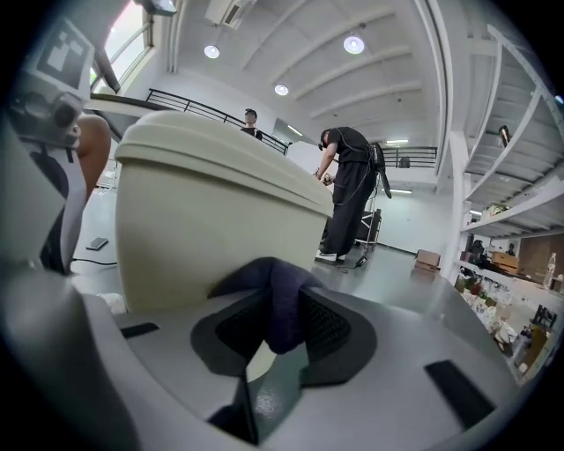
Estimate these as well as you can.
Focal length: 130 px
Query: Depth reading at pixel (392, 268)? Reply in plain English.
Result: The depth is 55.0 in.
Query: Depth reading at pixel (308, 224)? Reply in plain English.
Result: The depth is 5.9 in.
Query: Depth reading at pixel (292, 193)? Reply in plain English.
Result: The depth is 4.5 in.
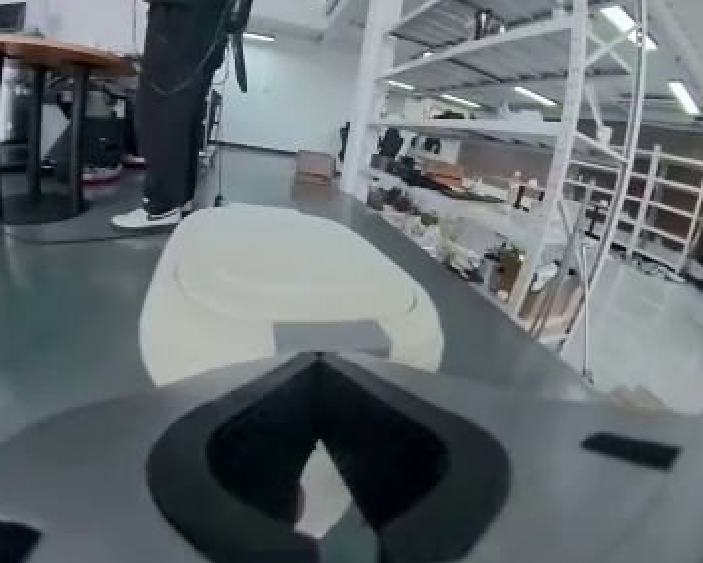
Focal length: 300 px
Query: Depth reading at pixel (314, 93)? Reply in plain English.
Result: The depth is 200.3 in.
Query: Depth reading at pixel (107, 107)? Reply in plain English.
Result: The depth is 53.7 in.
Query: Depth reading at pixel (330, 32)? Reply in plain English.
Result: The depth is 152.3 in.
